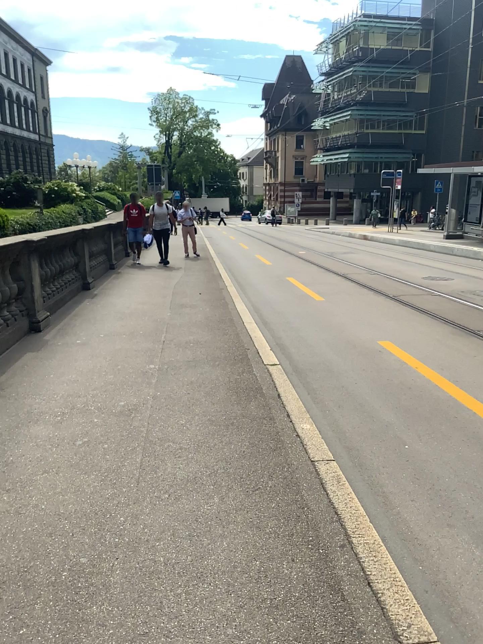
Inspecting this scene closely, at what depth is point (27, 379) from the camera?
424 cm

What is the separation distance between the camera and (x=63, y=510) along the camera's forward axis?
8.20ft

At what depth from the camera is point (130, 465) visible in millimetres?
2934

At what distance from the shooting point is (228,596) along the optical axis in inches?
79.1

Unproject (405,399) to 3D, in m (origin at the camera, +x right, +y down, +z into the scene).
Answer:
(1.28, 0.66, 4.17)

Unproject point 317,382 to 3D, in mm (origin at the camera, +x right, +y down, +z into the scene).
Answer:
(644, 568, 4520)

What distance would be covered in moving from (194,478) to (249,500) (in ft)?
1.17

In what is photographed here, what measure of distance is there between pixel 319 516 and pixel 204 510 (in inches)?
21.4

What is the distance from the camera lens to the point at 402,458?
3.30m

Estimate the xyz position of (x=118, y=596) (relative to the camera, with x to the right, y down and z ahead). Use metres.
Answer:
(-0.45, 1.04, 1.99)

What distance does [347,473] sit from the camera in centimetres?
309

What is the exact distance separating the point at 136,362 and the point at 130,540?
2461 millimetres

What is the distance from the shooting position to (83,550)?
223cm

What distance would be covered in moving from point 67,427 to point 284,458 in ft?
4.47

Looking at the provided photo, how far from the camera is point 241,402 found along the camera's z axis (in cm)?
386

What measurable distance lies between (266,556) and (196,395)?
6.00 ft

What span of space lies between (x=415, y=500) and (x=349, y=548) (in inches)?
28.4

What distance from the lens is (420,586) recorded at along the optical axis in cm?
222
